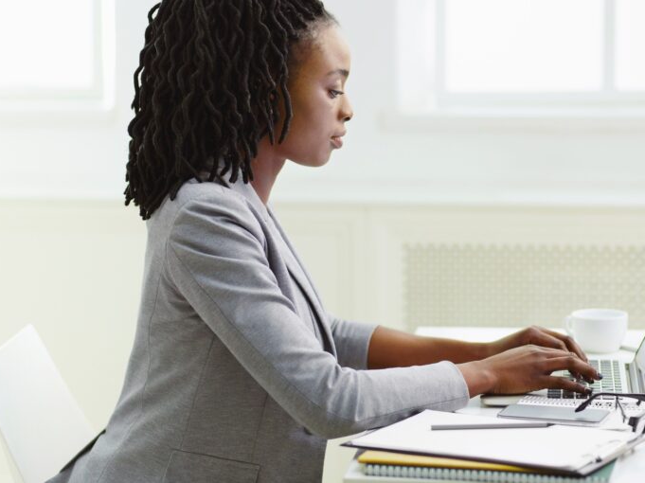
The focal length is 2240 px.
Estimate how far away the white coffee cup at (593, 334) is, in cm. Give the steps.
Edges: (566, 327), (628, 327)
Real size across the view ≈ 9.5 cm
Size in the image = 628 − 566 = 62 px
Depth = focal length × real size ÷ size in the image = 2240 × 9.5 ÷ 62 = 343.2 cm
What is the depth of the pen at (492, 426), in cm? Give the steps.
Edges: (430, 428), (553, 425)
Real size across the view ≈ 15.6 cm
Size in the image = √((553 − 430)² + (428 − 425)²) = 123 px
Depth = focal length × real size ÷ size in the image = 2240 × 15.6 ÷ 123 = 284.1 cm
